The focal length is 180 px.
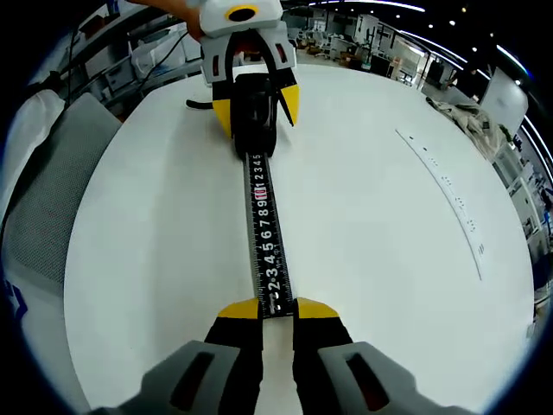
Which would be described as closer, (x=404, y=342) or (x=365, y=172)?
(x=404, y=342)

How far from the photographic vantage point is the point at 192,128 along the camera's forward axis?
9.31 inches

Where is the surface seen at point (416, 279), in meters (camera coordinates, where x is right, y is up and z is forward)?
(0.131, -0.063, 0.131)

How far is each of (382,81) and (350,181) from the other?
0.62 metres

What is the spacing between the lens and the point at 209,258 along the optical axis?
14.0 centimetres

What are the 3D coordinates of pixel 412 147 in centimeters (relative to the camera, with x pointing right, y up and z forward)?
(22.8, 11.4, 23.8)

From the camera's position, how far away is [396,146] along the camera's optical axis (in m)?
0.23

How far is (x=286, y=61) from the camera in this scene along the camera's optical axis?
0.478ft

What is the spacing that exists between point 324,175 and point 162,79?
44.03 inches

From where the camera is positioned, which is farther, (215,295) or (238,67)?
(238,67)

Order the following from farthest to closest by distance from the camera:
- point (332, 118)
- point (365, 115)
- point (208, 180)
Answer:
point (365, 115)
point (332, 118)
point (208, 180)

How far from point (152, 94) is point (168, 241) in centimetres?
54.4

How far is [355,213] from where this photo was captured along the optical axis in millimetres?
166

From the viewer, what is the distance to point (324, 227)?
0.518ft

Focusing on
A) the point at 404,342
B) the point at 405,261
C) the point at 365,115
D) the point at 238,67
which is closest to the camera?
the point at 404,342

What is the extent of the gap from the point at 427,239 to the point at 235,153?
243 mm

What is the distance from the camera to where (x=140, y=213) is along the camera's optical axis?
158 millimetres

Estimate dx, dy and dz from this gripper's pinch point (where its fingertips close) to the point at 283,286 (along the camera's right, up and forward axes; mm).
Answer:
(-1, 11, -4)

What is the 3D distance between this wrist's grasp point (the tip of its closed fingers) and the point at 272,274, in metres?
0.02

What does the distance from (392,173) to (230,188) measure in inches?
7.79

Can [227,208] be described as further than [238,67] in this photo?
No

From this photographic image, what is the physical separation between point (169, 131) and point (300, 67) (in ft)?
1.52

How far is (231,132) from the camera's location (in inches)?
7.34

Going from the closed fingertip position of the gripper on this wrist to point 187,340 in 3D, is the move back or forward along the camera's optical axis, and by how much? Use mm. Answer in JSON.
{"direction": "back", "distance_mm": 22}

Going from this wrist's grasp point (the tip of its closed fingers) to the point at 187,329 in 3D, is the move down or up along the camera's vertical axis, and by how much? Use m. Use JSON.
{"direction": "down", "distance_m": 0.029}

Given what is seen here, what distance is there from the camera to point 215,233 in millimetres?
152

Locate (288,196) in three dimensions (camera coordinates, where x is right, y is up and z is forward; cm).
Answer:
(0.8, 1.6, 17.4)
